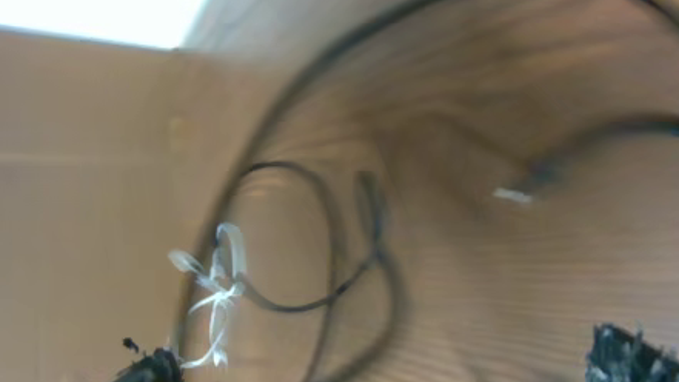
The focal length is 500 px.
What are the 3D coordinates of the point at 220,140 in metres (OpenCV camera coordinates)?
(-0.166, -0.071, 0.723)

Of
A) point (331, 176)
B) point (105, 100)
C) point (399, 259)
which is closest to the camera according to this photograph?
point (399, 259)

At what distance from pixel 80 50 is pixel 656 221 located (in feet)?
3.242

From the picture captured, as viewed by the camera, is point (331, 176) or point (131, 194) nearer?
point (331, 176)

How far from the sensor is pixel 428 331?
31.2cm

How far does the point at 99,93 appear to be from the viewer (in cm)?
93.7

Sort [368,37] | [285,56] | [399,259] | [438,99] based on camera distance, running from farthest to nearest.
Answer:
[285,56] > [368,37] > [399,259] > [438,99]

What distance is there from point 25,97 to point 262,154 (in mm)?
557

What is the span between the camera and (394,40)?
1.124 feet

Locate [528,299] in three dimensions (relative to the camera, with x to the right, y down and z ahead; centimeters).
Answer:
(9.4, 5.4, 24.2)

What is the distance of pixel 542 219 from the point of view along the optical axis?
0.767ft

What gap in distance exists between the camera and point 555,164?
0.228m

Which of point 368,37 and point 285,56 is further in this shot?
point 285,56

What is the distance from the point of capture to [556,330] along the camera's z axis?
0.227m

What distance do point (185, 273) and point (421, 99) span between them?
0.731m

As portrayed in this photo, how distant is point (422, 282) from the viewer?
1.043 feet

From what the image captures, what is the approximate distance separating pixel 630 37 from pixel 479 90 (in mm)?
87

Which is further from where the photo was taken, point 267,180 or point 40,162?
point 40,162

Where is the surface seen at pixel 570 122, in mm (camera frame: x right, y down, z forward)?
(105, -31, 221)

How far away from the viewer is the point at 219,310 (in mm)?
738

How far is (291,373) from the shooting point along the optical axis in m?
0.507

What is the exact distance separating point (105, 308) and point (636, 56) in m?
0.904

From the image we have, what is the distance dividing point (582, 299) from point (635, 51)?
107 millimetres
